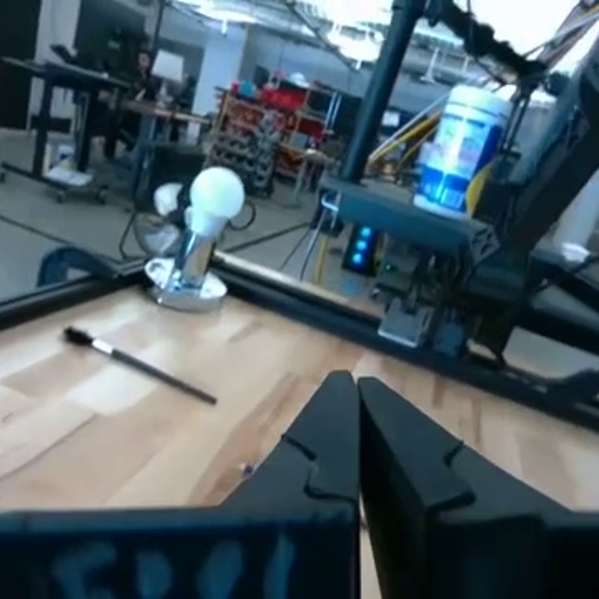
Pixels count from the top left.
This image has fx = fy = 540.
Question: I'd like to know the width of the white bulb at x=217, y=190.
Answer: Maybe 5.9 cm.

